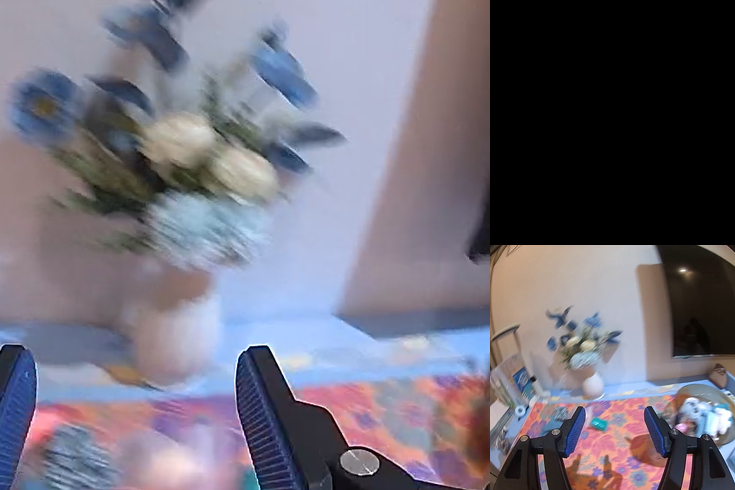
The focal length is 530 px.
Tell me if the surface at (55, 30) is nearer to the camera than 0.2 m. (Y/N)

N

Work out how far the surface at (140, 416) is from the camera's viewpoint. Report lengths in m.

0.488 m.

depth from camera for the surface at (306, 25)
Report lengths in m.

It's roughly 0.487 m from the lens.

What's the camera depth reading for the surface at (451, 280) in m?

I'd say 0.758 m.

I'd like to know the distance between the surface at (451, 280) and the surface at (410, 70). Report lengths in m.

~0.341 m

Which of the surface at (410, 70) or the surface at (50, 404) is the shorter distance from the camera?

The surface at (50, 404) is closer to the camera.

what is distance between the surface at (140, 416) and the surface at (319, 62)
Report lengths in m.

0.391 m

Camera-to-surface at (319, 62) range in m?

I'd estimate 0.512 m.

